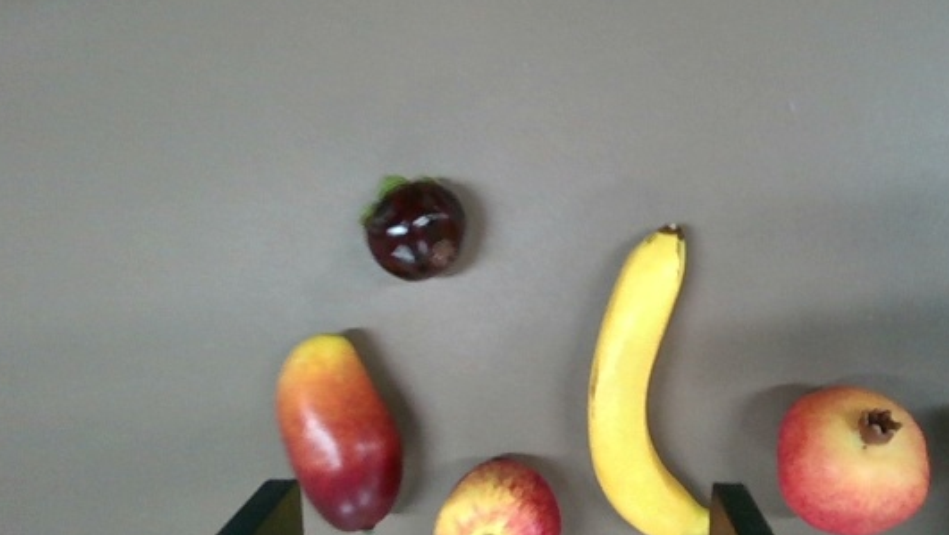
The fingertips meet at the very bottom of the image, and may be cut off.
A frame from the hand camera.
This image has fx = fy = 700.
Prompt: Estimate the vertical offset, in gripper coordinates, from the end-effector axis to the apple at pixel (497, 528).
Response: Down: 10.7 cm

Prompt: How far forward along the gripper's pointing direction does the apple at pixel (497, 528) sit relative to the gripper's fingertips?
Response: 20.9 cm

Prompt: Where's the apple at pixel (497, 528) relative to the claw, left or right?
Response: Left

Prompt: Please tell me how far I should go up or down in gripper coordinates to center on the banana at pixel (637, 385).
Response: Down: 3.1 cm

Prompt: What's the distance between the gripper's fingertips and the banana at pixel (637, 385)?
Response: 23.8 cm

